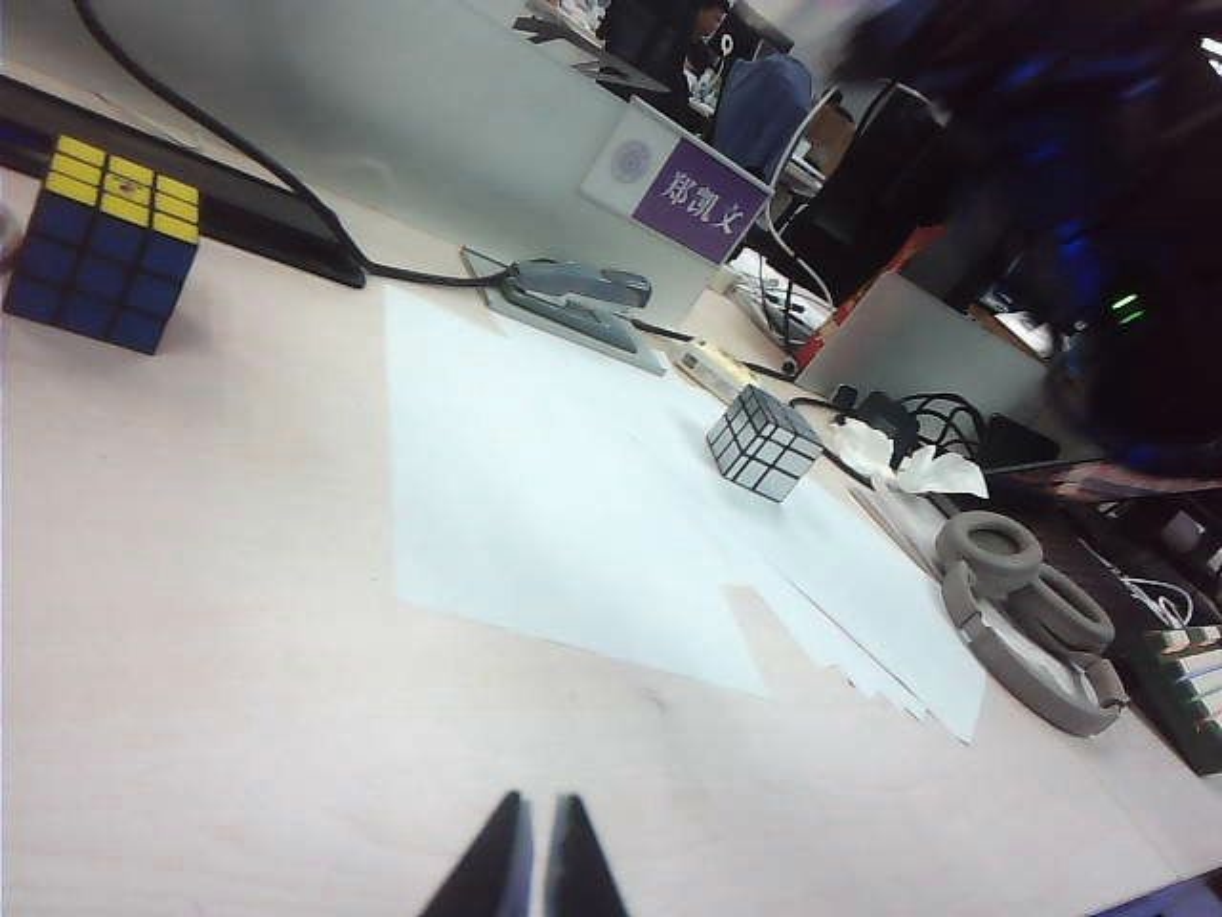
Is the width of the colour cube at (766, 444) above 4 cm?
Yes.
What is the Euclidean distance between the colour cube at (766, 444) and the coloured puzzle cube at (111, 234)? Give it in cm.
44
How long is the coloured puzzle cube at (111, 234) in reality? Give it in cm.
8
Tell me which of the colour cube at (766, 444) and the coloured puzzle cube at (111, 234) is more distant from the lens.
colour cube
